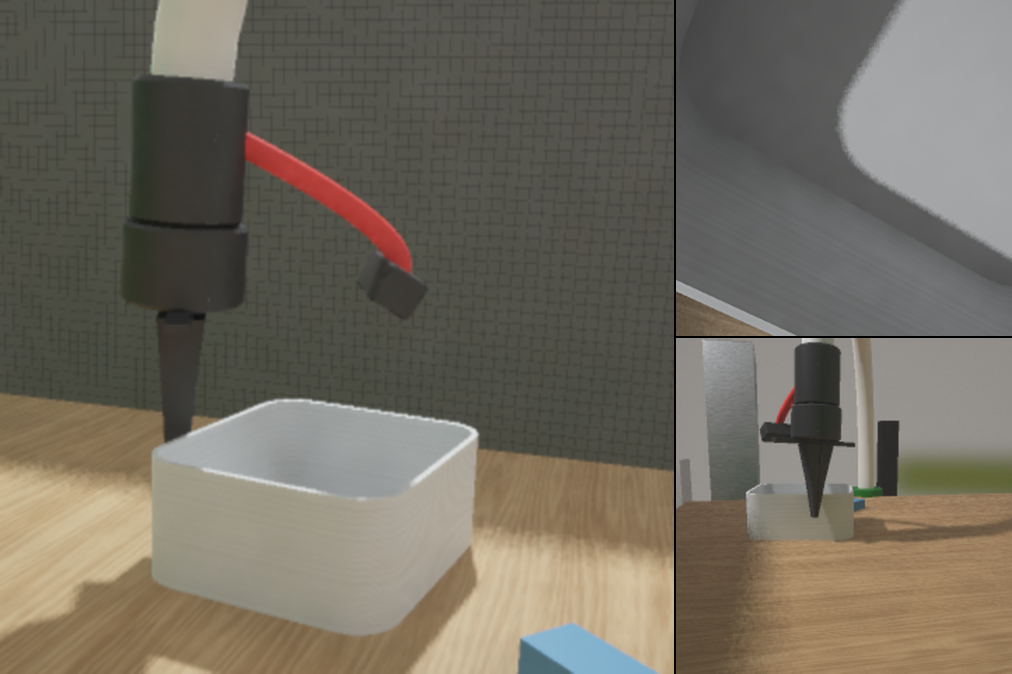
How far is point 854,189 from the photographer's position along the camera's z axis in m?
0.163

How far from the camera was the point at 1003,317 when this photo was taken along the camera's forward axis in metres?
0.157

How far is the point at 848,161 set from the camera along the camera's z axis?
0.159m

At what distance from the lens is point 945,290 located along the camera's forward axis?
0.153 m

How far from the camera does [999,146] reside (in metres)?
0.148

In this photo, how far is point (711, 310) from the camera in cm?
20.5

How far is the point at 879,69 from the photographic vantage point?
0.468 feet

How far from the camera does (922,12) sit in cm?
13.4
